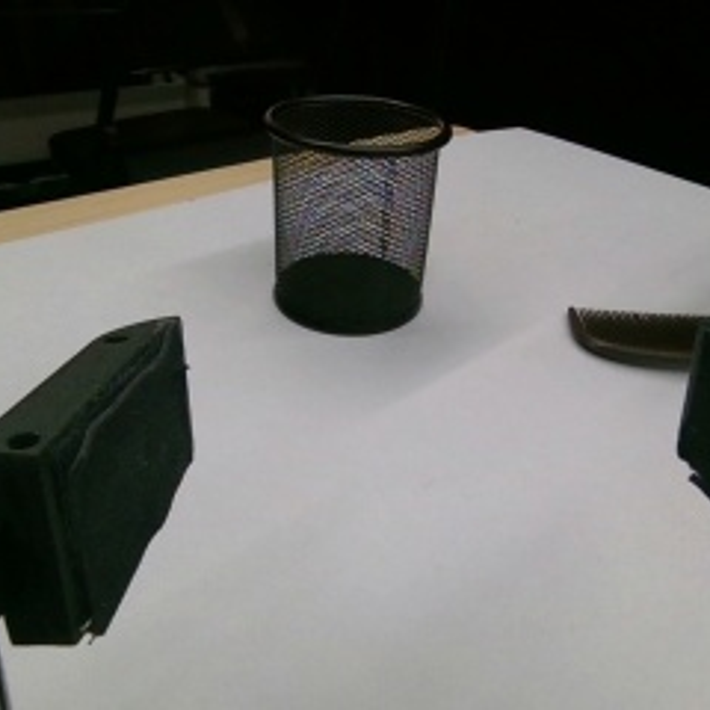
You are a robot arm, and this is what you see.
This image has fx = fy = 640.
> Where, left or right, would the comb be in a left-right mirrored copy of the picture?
left
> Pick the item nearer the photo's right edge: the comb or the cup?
the comb
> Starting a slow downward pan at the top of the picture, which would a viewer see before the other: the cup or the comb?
the cup
